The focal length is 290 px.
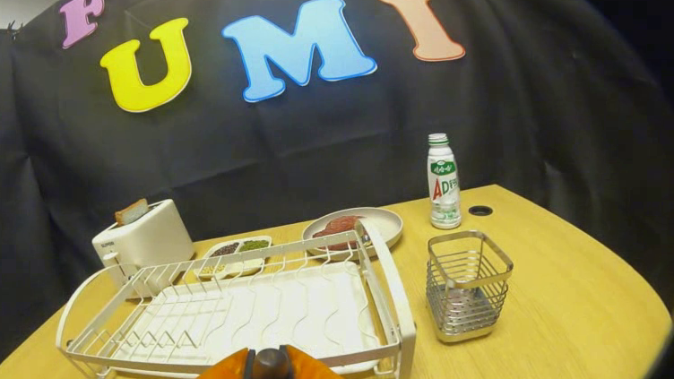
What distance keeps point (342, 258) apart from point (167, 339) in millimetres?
317

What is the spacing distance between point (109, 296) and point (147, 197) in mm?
345

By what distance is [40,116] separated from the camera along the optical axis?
58.1 centimetres

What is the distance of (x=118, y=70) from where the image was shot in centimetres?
60.7

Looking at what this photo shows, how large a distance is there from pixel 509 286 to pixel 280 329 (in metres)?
0.315

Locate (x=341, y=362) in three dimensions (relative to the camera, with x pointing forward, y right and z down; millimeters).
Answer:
(190, 11, 150)

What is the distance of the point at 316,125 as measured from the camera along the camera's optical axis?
0.702 meters

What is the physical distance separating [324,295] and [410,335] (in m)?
0.223

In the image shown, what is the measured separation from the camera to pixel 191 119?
2.205ft

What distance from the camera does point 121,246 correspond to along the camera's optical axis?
0.404 m

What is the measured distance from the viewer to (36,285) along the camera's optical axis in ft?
1.704

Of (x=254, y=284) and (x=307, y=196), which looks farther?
(x=307, y=196)

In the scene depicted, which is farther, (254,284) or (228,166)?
(228,166)

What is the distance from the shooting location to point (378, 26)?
0.652 metres

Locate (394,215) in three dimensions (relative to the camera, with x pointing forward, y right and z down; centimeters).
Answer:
(60.1, 12.1, 5.8)

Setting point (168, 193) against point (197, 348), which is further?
point (168, 193)

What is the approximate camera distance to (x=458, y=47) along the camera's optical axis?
67.4cm

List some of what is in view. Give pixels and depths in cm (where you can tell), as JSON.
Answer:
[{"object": "white wire dish rack", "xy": [396, 299]}, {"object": "steel wire basket", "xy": [468, 284]}, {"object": "white bottle", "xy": [444, 183], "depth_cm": 51.1}, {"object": "small divided dish", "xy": [225, 250]}, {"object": "white toaster", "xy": [143, 239], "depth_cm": 44.0}]
